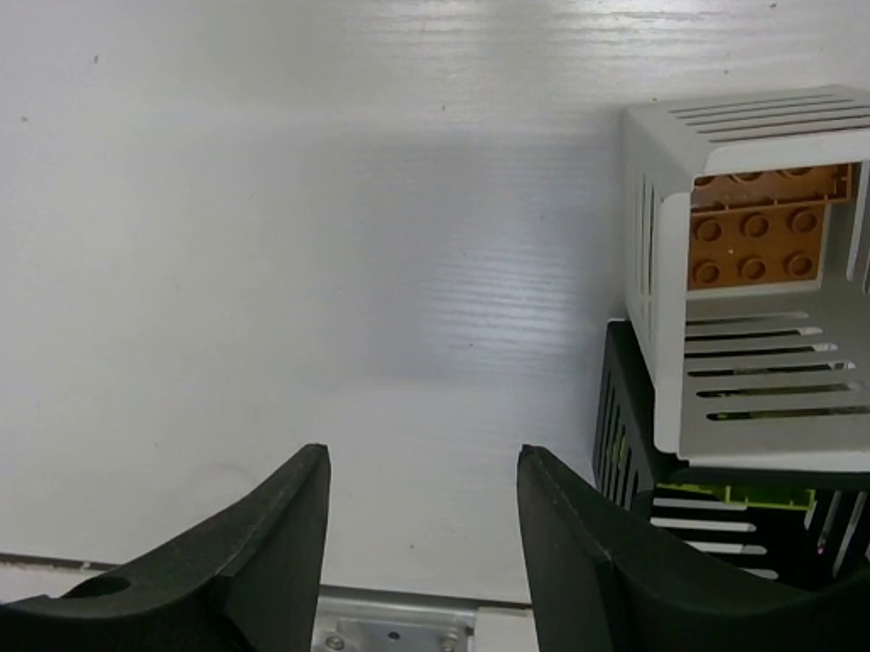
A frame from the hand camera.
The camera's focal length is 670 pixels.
### What lateral offset do the fingertips have to make up to be aligned with the white slotted bin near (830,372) (inches)?
Should be 5.0 inches right.

### Estimate how much forward motion is left before the fingertips come level with the black container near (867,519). In inches, please.
Estimated 0.6 inches.

### How much more forward travel do the fingers need to be level with the white slotted bin (inches)?
Looks like 1.9 inches.

### Looking at the image, does the black container sit to the right of the end effector? Reply YES or NO.
YES

